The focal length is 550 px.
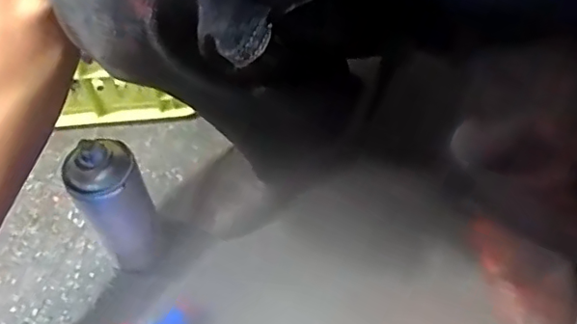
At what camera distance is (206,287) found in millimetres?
571

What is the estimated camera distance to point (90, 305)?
57.0 cm

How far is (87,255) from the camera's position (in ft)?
1.983

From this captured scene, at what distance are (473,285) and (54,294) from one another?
1.430 feet

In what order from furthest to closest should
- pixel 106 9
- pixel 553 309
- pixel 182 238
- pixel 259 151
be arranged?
pixel 182 238 > pixel 553 309 > pixel 259 151 > pixel 106 9

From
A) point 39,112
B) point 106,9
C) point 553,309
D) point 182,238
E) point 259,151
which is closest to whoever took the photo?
point 106,9

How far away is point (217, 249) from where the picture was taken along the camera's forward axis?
0.588 metres

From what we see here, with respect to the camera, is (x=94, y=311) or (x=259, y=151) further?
(x=94, y=311)

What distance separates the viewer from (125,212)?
0.524 metres

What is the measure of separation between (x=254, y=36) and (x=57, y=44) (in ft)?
0.581

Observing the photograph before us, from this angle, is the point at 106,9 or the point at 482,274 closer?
the point at 106,9

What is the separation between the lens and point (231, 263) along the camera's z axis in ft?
1.913

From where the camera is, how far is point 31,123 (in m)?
0.389

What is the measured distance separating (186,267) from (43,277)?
0.154 metres

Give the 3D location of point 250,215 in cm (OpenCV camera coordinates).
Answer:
(-4.2, 5.8, 60.0)

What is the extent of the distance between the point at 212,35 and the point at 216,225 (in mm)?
359

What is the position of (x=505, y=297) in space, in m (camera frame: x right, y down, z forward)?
(0.218, 0.136, 0.553)

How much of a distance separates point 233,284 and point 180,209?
109 mm

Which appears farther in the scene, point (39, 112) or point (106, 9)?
point (39, 112)

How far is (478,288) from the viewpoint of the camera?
564 mm

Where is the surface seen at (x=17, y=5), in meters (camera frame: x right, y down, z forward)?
(-0.173, -0.100, 0.351)

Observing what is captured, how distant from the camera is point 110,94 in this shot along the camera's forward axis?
67.2 cm

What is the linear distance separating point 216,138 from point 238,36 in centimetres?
42.7
